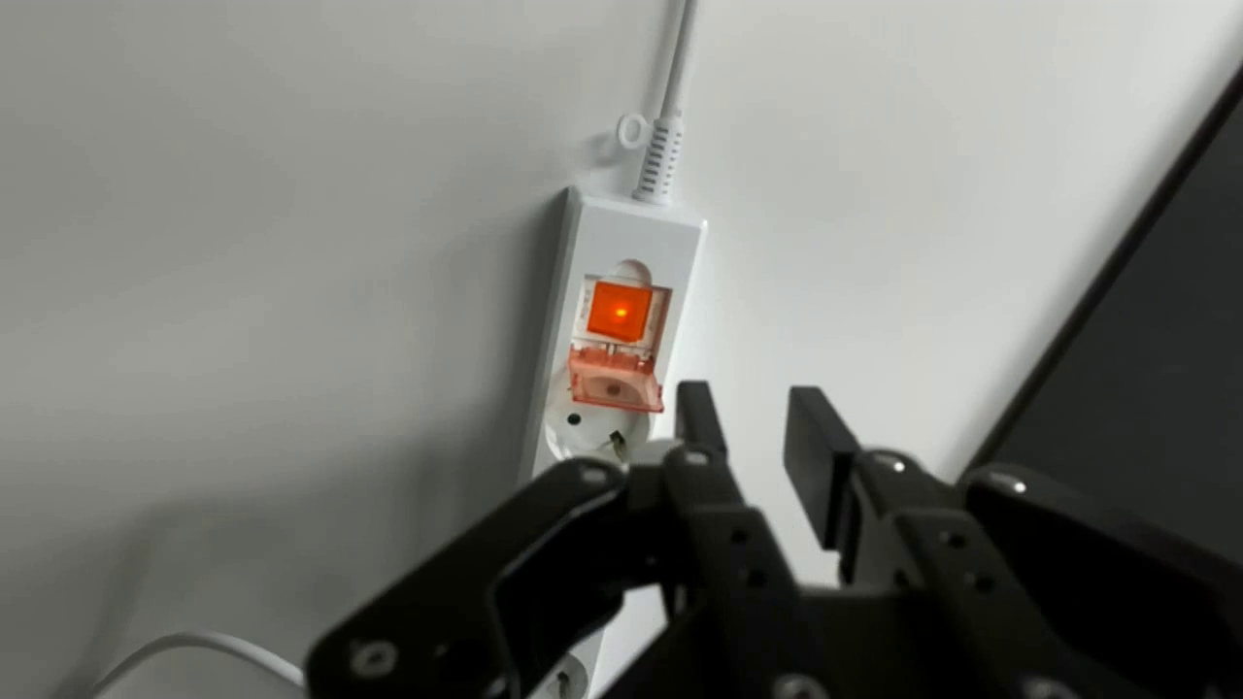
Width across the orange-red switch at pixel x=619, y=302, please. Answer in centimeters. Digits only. 2.1
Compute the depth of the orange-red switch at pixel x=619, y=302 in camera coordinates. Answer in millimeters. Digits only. 264
